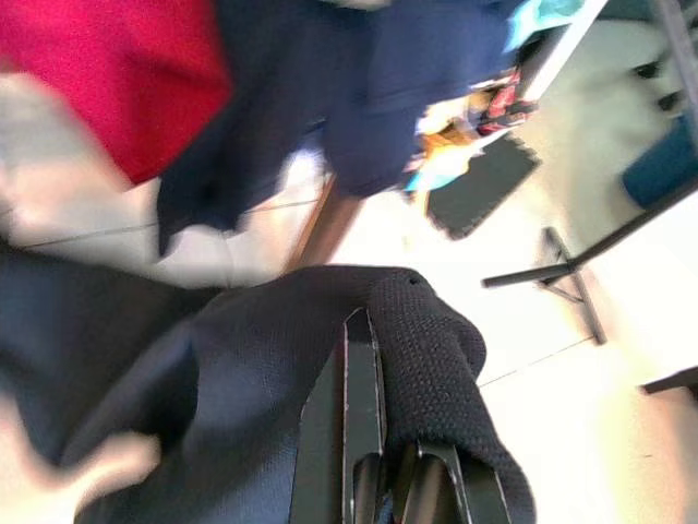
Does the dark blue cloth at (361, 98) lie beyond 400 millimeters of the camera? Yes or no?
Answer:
no
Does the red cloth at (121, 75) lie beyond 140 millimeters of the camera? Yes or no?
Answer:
yes
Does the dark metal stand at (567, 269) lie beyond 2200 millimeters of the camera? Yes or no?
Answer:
no
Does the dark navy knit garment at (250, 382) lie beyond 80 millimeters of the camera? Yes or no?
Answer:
yes
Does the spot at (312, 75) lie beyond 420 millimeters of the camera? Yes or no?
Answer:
no
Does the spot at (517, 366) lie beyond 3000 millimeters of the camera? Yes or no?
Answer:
no
